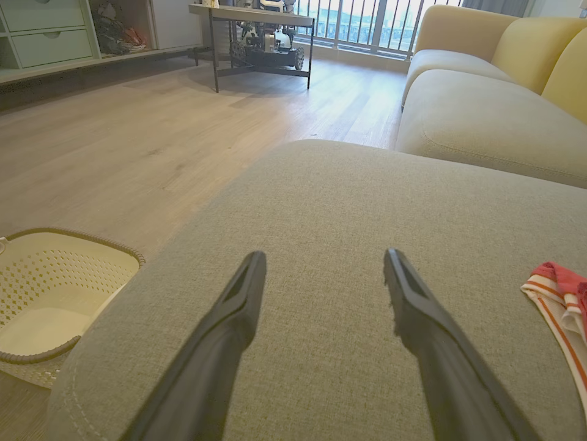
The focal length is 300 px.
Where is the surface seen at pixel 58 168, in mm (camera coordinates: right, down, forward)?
(-839, -185, 1120)

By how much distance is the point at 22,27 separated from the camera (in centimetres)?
142.1

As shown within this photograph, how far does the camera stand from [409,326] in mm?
78

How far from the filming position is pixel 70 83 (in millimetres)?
1918

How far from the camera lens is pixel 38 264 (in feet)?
2.145

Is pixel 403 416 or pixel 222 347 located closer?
pixel 222 347

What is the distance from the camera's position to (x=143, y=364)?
20.9 centimetres

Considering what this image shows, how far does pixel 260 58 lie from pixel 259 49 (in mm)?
90

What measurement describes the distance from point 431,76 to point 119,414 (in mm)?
1399

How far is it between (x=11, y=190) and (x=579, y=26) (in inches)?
89.26

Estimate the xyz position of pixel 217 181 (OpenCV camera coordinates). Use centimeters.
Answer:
(-27.1, -14.0, 110.3)

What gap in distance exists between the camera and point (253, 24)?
97.55 inches

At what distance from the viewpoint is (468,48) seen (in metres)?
2.086

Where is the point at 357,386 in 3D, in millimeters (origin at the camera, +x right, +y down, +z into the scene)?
(40, 105, 188)

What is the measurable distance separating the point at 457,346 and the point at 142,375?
0.206m

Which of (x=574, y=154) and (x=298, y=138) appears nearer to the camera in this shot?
(x=574, y=154)

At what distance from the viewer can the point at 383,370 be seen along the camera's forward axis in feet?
0.635

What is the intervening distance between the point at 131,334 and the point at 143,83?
2186 mm

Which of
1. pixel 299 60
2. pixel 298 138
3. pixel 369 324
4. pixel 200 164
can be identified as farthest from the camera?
pixel 299 60

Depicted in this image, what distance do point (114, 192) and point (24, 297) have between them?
0.452m

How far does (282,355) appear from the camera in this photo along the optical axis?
205 millimetres

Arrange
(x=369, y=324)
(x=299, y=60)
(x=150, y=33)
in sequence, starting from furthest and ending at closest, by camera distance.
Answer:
(x=299, y=60) > (x=150, y=33) > (x=369, y=324)

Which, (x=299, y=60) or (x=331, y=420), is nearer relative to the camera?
(x=331, y=420)
